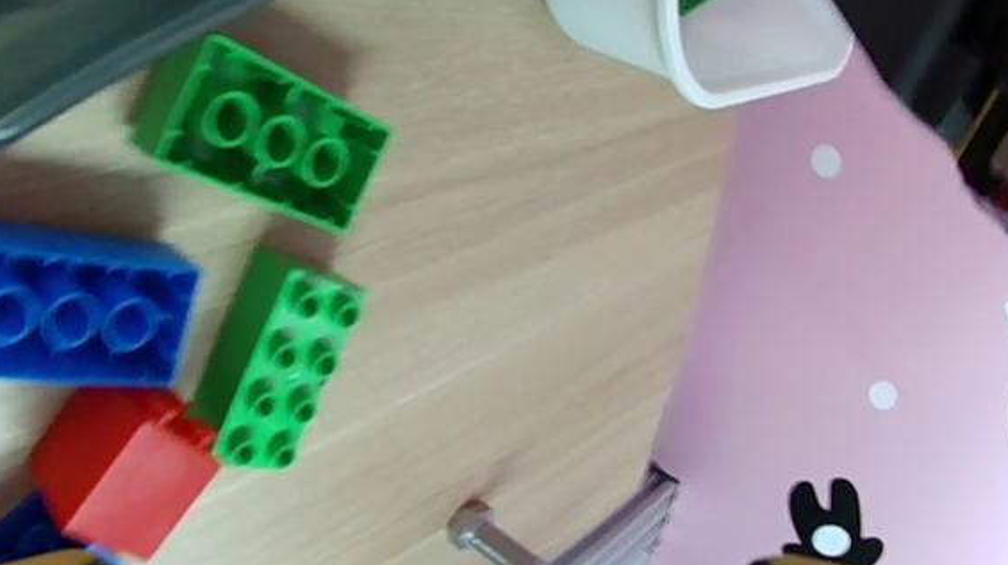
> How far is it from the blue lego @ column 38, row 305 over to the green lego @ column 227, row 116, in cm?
6.3
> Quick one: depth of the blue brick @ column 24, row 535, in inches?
6.8
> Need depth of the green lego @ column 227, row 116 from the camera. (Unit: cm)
17.4
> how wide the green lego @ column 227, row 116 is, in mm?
31
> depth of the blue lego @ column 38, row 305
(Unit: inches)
5.8
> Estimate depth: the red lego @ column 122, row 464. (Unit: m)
0.168
